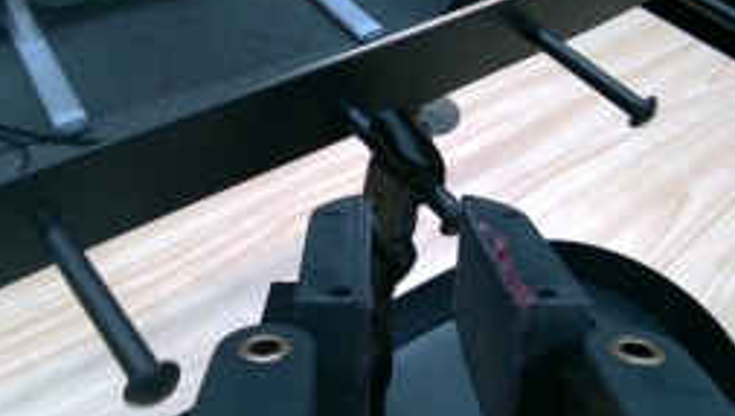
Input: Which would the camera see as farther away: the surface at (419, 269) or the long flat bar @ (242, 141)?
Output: the surface at (419, 269)
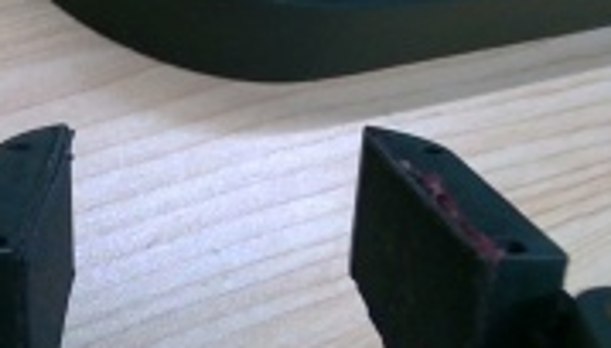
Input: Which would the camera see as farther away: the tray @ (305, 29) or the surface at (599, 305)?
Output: the tray @ (305, 29)
